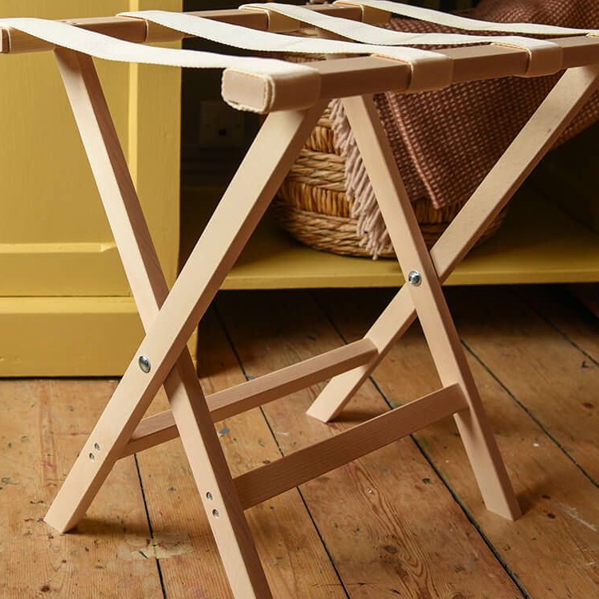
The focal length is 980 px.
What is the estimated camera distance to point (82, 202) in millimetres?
1517

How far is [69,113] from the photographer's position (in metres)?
1.47

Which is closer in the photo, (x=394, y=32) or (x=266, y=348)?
(x=394, y=32)

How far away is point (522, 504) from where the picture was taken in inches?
51.9

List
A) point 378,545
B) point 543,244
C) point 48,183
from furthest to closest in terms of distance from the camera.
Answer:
point 543,244
point 48,183
point 378,545

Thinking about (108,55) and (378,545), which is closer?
(108,55)

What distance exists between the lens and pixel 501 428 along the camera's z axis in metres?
1.51

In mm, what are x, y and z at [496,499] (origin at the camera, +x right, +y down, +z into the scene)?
(261, 265, 1295)

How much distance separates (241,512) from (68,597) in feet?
0.77

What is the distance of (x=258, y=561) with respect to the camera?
3.39ft

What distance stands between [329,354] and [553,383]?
0.50 meters

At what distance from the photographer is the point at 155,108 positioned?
1.46 m

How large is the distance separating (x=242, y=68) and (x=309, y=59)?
2.64 ft

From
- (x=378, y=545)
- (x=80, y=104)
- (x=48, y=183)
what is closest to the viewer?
(x=80, y=104)

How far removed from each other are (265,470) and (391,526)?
26 centimetres

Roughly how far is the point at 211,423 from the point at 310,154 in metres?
0.70

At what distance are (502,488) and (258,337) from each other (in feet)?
2.07

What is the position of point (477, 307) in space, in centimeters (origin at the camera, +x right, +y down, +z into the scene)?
(35, 2, 195)

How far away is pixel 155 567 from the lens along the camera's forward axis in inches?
45.7

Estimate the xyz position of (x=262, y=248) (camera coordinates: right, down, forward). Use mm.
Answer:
(-64, -90, 1716)

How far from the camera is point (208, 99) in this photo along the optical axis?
2.07 metres

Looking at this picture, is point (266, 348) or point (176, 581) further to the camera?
point (266, 348)

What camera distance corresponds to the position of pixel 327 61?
0.85 metres
